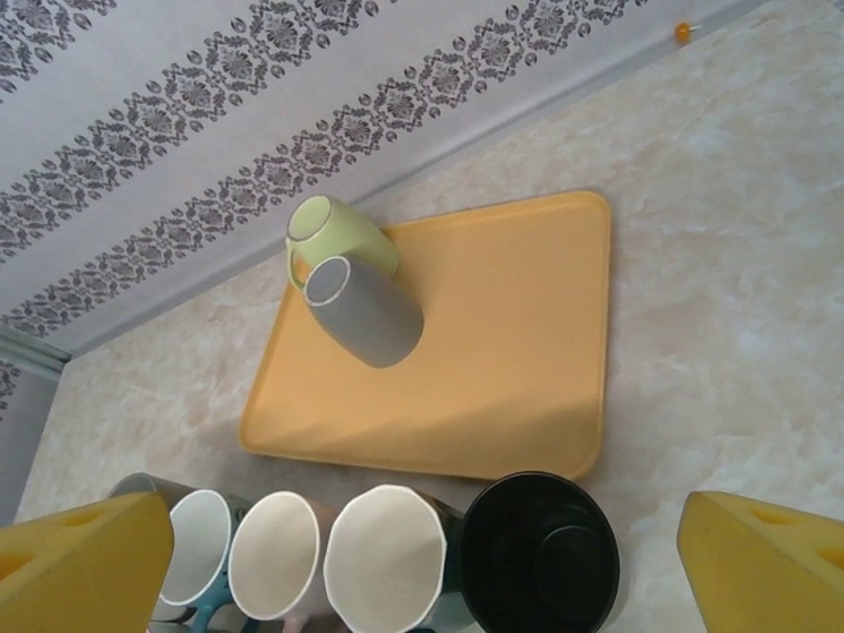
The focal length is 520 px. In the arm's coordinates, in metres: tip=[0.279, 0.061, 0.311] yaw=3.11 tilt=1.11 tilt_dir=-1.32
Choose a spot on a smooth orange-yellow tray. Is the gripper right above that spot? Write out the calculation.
Smooth orange-yellow tray: at (496, 394)
Spot straight below the gripper: (666, 614)
Error right in the picture ≈ -0.094 m
Error up in the picture ≈ 0.166 m
Picture right, in the arm's axes = (cos(yaw), sin(yaw)) = (cos(3.11), sin(3.11)) = (-1.000, 0.032)
Picture up, in the arm's axes = (-sin(yaw), cos(yaw)) = (-0.032, -1.000)
Move = error right · picture right + error up · picture up = -0.094 · (-1.000, 0.032) + 0.166 · (-0.032, -1.000) = (0.089, -0.169) m
Goal = tip + move = (0.279, 0.061) + (0.089, -0.169) = (0.368, -0.108) m
Length of the move = √(0.089² + (-0.169)²) = 0.191 m
Lined up (within 0.02 m)? 0.191 ≥ 0.02, so no
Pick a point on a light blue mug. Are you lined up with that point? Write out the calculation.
Light blue mug: at (206, 517)
Spot straight below the gripper: (666, 614)
Error right in the picture ≈ -0.331 m
Error up in the picture ≈ 0.079 m
Picture right, in the arm's axes = (cos(yaw), sin(yaw)) = (cos(3.11), sin(3.11)) = (-1.000, 0.032)
Picture up, in the arm's axes = (-sin(yaw), cos(yaw)) = (-0.032, -1.000)
Move = error right · picture right + error up · picture up = -0.331 · (-1.000, 0.032) + 0.079 · (-0.032, -1.000) = (0.328, -0.090) m
Goal = tip + move = (0.279, 0.061) + (0.328, -0.090) = (0.607, -0.029) m
Length of the move = √(0.328² + (-0.090)²) = 0.340 m
Lined up (within 0.02 m)? 0.340 ≥ 0.02, so no
